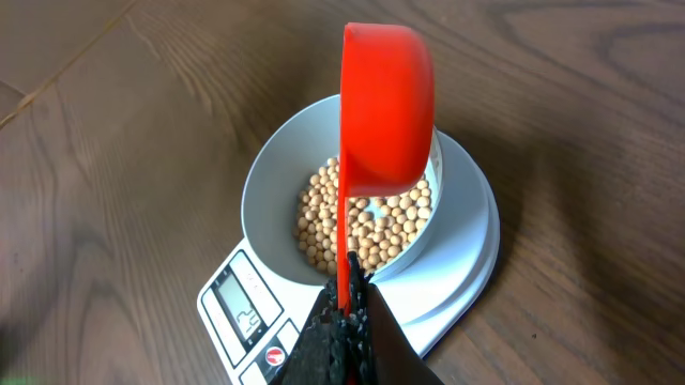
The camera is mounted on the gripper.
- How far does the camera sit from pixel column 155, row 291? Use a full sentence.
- Pixel column 155, row 291 sits 32.1 cm from the camera.
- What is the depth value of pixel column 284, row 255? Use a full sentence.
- The distance between the camera and pixel column 284, row 255 comes out to 20.4 cm.
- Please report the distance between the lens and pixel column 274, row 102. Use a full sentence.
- Measured from the camera, pixel column 274, row 102 is 37.7 cm away.
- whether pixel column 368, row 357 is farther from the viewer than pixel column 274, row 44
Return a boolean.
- false
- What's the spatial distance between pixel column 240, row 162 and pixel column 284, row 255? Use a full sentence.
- A string stretched from pixel column 240, row 162 to pixel column 284, row 255 would measure 17.9 cm.
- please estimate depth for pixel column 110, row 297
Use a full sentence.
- The estimated depth of pixel column 110, row 297 from the camera is 34.2 cm.
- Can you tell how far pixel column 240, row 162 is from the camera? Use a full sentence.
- From the lens, pixel column 240, row 162 is about 35.6 cm away.
